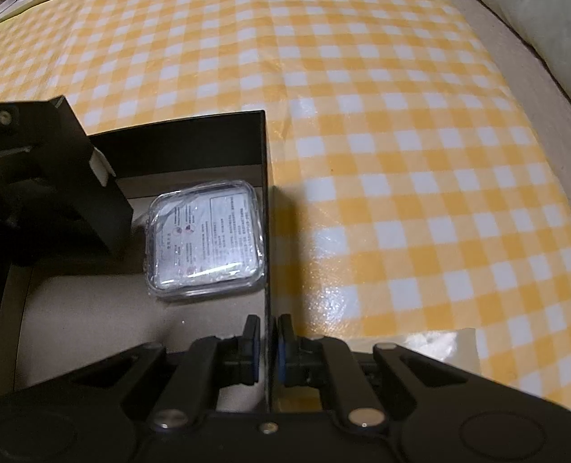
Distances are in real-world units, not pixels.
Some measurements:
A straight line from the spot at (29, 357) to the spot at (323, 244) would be two hundred thirty-three millimetres long.
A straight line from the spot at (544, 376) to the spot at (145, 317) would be two hundred seventy-seven millimetres long.
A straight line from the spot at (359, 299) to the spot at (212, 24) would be three hundred thirty-eight millimetres long.
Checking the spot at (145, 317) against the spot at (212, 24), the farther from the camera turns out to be the spot at (212, 24).
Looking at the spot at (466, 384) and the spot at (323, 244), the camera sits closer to the spot at (466, 384).
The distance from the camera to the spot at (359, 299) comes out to two hundred millimetres.
